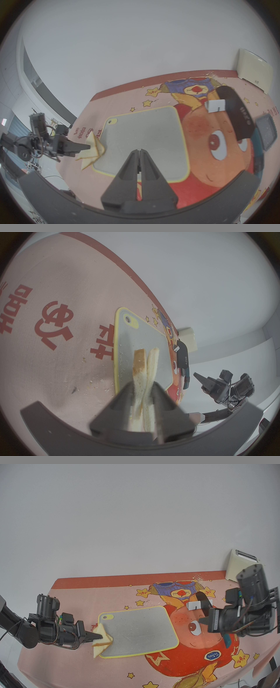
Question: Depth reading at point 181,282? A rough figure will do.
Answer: about 301 mm

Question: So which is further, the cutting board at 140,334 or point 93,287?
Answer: the cutting board at 140,334

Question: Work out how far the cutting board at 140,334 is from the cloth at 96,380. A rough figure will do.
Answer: about 125 mm

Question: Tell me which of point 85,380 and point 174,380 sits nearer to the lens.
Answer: point 85,380

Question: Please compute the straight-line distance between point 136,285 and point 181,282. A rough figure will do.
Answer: about 265 mm

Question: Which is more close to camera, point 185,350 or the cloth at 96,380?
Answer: the cloth at 96,380

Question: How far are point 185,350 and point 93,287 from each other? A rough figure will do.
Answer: about 473 mm

